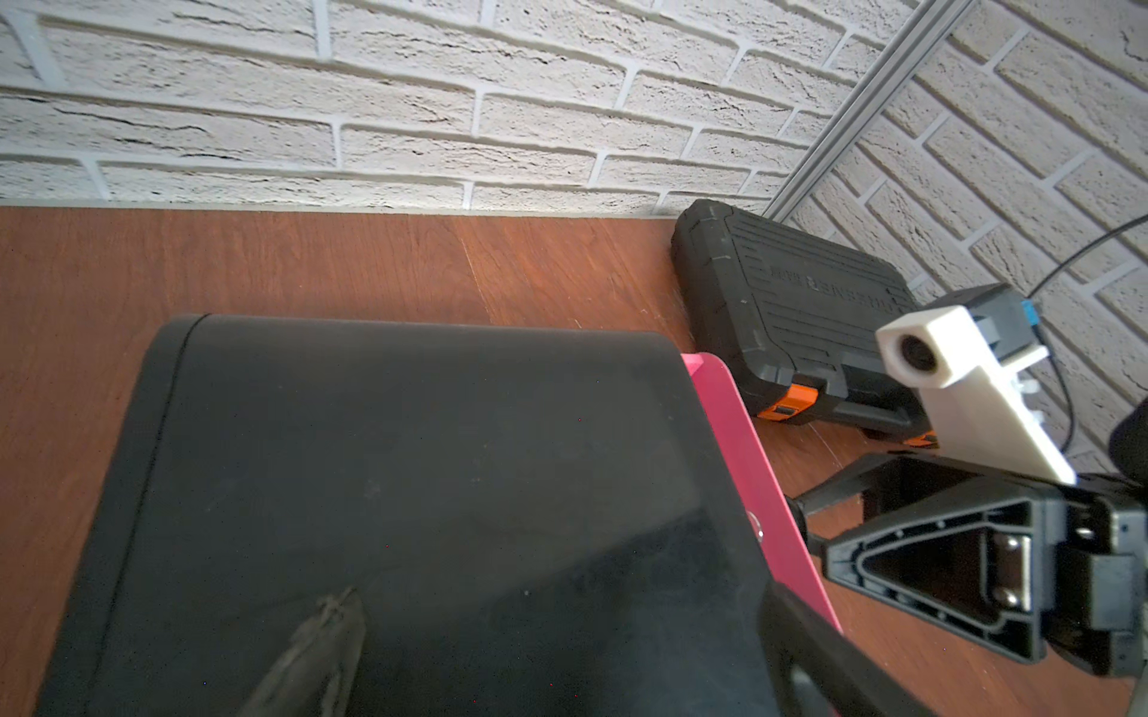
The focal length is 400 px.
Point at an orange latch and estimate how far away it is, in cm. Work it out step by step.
Pixel: (799, 397)
Opposite edges: (773, 420), (809, 388)
Span in pixels = √((809 − 773)² + (420 − 388)²) = 48 px
Physical span ≈ 4.8 cm
Depth = focal length × physical span / span in pixels = 400 × 4.8 / 48 = 40.0 cm
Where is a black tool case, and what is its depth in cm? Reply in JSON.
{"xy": [791, 300], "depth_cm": 45.7}
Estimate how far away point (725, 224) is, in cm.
49.1
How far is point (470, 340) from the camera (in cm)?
15.3
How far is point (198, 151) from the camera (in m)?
0.35
